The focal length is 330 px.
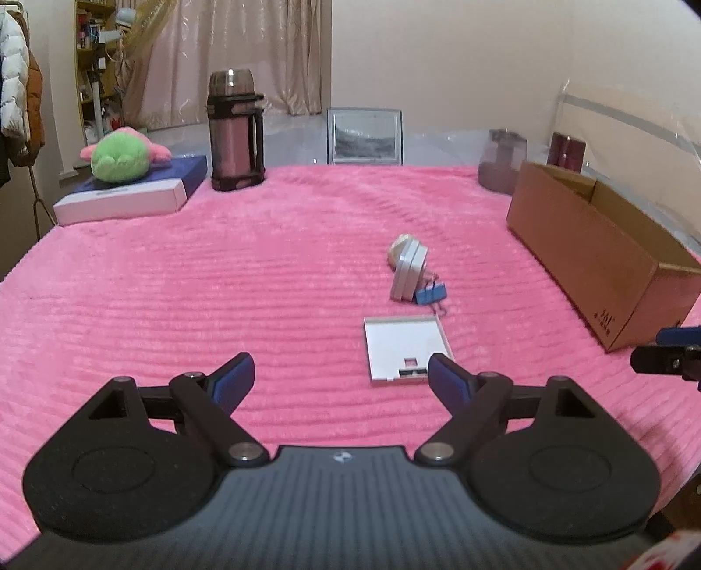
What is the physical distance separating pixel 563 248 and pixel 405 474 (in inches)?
18.62

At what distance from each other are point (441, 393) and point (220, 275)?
38.2 centimetres

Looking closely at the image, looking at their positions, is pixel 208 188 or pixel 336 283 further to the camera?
pixel 208 188

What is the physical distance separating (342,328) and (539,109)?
5.776ft

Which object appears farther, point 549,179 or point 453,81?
point 453,81

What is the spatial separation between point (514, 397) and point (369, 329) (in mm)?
282

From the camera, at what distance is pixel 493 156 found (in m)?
0.72

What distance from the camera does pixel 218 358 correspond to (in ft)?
1.04

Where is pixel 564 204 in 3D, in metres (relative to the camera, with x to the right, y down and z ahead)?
(0.325, -0.108, 0.388)

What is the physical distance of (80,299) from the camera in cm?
37.6

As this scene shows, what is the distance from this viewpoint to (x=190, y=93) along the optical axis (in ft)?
5.75

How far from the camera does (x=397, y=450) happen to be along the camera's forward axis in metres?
0.06

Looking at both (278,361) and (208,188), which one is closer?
(278,361)

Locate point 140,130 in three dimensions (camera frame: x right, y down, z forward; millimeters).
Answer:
(-1391, -1024, 1783)

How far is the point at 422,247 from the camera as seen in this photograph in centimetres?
40.4

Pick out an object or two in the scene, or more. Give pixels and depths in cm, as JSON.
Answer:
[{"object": "blue binder clip", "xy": [431, 295], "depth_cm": 39.7}, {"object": "flat white tray", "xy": [406, 348], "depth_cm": 33.5}, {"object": "grey-white case", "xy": [409, 272], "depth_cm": 37.8}, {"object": "green plush", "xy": [122, 153], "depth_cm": 58.2}, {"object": "pink thermos", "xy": [234, 131], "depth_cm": 65.6}]

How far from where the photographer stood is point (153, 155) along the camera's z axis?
2.165ft

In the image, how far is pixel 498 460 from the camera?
2.09 inches
